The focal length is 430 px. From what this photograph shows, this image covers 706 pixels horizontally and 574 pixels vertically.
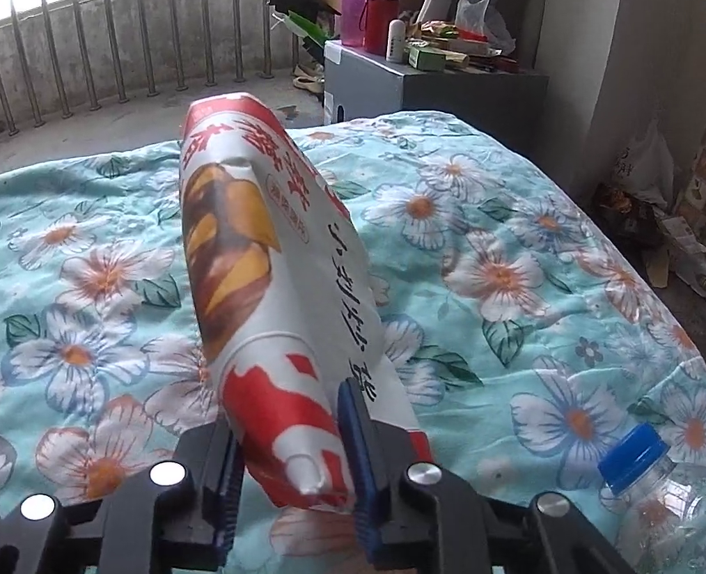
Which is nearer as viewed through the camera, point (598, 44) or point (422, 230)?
point (422, 230)

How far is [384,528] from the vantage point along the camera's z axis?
0.220ft

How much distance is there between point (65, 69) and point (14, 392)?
6.870 ft

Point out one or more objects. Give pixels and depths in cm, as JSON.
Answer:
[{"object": "grey cabinet", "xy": [434, 91], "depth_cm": 89.9}, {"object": "floral quilt", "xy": [9, 324], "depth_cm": 17.6}, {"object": "railing", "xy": [92, 25], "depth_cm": 143.3}]

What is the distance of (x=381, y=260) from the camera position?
235 mm

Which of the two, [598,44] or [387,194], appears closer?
[387,194]

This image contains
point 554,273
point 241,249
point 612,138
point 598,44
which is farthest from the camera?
point 612,138

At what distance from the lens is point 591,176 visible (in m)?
1.26

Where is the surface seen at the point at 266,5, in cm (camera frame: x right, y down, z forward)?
(-37.7, -139.8, 176.7)

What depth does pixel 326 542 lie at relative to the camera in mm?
133

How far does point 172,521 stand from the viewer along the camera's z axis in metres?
0.06

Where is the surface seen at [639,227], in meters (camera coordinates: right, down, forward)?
(0.882, -0.178, 1.084)

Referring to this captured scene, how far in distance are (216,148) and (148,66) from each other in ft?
6.87

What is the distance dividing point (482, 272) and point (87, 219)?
10.42 inches

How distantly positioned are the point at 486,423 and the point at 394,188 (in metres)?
0.17

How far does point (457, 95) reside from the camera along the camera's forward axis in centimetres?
93.7

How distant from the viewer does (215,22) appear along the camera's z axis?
1717 millimetres

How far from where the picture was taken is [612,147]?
3.967 ft
